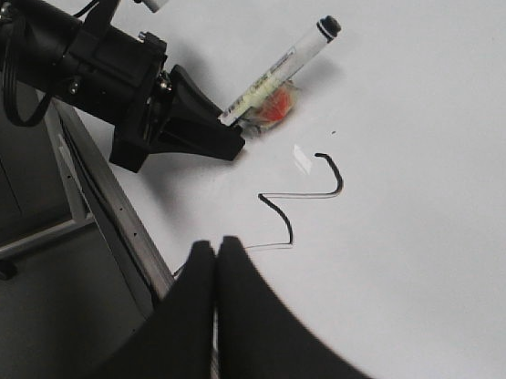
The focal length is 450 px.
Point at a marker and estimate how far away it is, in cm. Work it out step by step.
Position in the image: (308, 46)
Opposite edges: (223, 124), (336, 20)
Size in the image = √((336 − 223)² + (124 − 20)²) = 154 px
Real size ≈ 10.9 cm
Distance from the camera = focal length × real size / size in the image = 450 × 10.9 / 154 = 31.9 cm
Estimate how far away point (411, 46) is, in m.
0.28
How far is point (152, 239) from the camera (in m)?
0.38
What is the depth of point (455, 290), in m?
0.24
